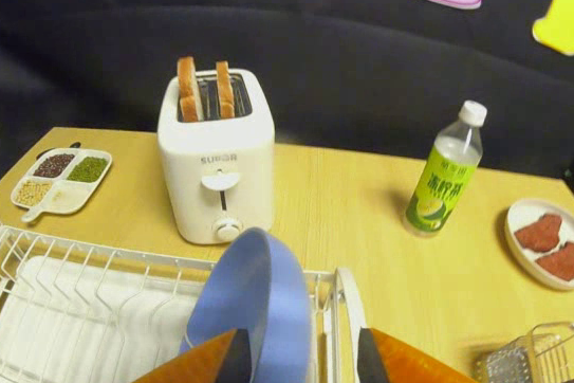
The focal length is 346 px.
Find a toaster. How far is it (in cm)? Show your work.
Location: (218, 159)
Opposite edges: (159, 151), (274, 151)
Span in pixels = 274 − 159 = 115 px
Actual span ≈ 11.1 cm
Distance = focal length × actual span / span in pixels = 346 × 11.1 / 115 = 33.4 cm
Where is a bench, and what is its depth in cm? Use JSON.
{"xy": [370, 222], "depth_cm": 47.5}
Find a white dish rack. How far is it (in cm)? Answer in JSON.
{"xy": [51, 319], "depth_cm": 27.1}
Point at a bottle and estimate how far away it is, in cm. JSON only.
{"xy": [445, 175], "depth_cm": 38.5}
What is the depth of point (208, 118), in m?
0.344
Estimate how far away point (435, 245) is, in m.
0.456
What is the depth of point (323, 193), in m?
0.509
